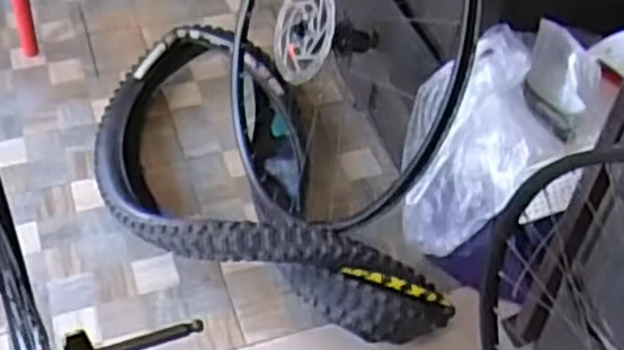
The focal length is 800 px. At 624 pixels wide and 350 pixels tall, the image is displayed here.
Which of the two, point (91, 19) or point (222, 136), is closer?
point (222, 136)

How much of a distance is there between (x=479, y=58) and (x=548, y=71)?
0.145 metres

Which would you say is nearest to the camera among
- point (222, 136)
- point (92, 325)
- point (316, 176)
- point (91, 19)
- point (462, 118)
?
point (462, 118)

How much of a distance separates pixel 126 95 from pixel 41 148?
0.178 m

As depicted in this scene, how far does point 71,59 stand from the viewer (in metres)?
1.597

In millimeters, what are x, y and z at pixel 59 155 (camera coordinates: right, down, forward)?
(-447, -35, 1410)

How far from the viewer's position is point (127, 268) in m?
1.251

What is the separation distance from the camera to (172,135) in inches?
57.98

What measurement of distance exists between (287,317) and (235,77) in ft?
1.564

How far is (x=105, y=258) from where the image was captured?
1.266m

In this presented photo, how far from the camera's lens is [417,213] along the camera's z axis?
1.119m

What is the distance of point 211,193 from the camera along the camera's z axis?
1369 mm

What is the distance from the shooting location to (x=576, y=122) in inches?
43.97

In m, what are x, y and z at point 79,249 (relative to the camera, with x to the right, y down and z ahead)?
(-0.374, 0.120, 1.279)

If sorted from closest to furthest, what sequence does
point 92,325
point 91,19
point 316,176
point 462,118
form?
1. point 462,118
2. point 92,325
3. point 316,176
4. point 91,19

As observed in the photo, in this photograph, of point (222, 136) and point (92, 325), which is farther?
point (222, 136)

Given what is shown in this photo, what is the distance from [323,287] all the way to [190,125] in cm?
52.1

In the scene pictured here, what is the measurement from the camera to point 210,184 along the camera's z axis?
4.548 feet

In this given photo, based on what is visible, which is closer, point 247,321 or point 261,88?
point 247,321

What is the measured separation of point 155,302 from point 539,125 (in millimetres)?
621

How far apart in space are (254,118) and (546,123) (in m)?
0.537

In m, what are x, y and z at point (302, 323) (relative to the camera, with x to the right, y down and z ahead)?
(-0.015, 0.221, 1.196)

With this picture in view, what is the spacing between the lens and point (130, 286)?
123.1cm
